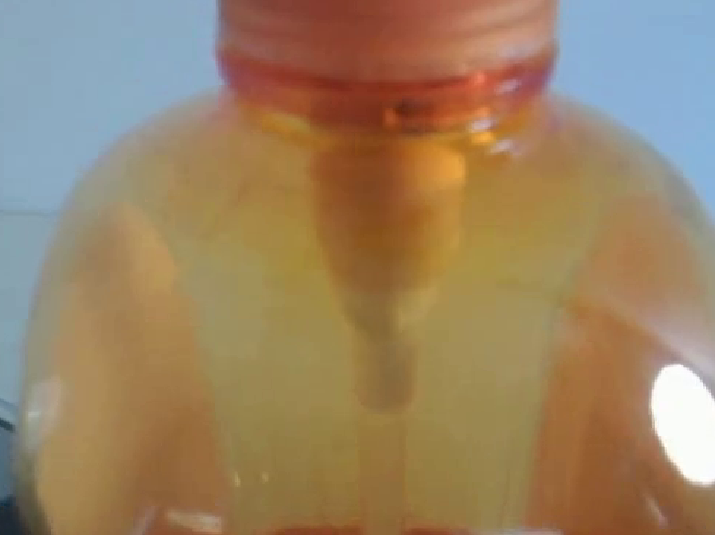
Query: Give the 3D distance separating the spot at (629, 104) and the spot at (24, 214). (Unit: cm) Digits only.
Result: 40
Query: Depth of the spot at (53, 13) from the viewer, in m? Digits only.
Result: 0.42
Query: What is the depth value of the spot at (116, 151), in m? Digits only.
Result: 0.47
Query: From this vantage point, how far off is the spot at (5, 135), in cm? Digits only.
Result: 47
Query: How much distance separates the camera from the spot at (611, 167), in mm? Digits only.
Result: 465
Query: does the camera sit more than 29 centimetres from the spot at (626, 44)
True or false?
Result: True
